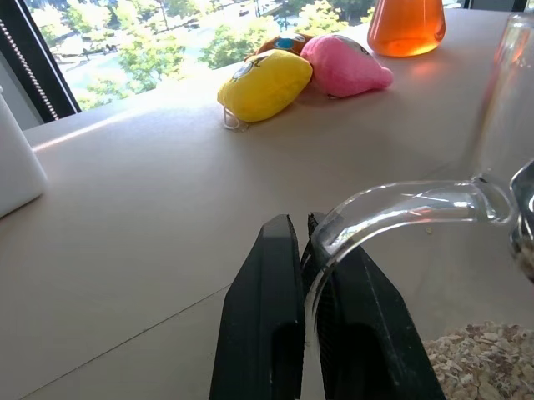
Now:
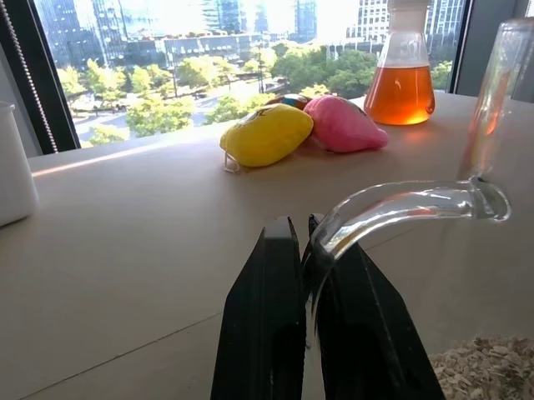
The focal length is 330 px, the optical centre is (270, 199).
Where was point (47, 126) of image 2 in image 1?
[40, 86]
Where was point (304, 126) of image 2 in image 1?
[303, 74]
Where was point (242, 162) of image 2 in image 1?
[241, 118]
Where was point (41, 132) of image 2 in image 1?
[34, 94]
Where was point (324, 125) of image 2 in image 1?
[323, 70]
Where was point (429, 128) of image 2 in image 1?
[438, 57]
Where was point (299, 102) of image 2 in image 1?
[297, 42]
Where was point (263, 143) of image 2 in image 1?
[261, 97]
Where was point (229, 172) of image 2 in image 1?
[229, 129]
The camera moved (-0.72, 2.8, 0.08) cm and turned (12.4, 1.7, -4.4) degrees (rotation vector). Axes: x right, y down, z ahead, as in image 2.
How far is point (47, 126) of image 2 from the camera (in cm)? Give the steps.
Match in image 1: (40, 86)
Lens distortion: too large to triangulate
Depth ≈ 59.6 cm
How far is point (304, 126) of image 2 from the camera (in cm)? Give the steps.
Match in image 1: (303, 74)
Lens distortion: small
Corrected for the turn = (303, 74) rotated by (-12.4, -1.7, 4.4) degrees = (298, 153)
Parallax in y = 153 − 126 = 27 px
Pixels from centre = 153 − 199 = -46 px
Depth = (focal length × move down − pixels from centre × move ahead) / parallax = (330 × 2.8 − (-46) × 0.08) / 27 = (924 − (-3.68)) / 27 = 927.68 / 27 = 34.4 cm
